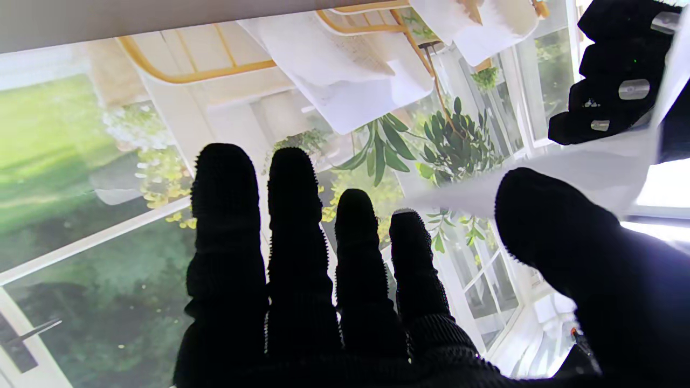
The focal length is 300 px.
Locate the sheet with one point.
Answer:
(604, 172)

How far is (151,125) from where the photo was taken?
0.368m

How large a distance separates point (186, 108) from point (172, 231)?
0.537ft

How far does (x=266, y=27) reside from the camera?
18.16 inches

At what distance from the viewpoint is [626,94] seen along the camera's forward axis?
0.634 feet

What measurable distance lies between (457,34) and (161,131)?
0.743m

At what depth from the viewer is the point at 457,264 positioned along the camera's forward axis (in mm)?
622

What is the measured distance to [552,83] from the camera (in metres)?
0.951

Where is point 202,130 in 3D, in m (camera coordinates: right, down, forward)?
(-0.203, -0.083, 0.400)

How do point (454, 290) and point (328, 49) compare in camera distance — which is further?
point (454, 290)

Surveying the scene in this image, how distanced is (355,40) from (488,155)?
1.462 feet

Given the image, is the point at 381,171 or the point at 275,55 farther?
the point at 381,171

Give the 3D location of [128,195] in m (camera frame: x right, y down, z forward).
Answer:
(-0.269, 0.005, 0.352)

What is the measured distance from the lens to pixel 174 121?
1.256 ft

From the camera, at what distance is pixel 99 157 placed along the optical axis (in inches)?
13.35

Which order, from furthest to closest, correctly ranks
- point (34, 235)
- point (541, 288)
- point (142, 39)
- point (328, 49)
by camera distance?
point (541, 288) > point (328, 49) > point (142, 39) > point (34, 235)

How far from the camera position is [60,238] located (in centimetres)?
32.1

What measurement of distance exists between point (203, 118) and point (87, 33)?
14.3 centimetres
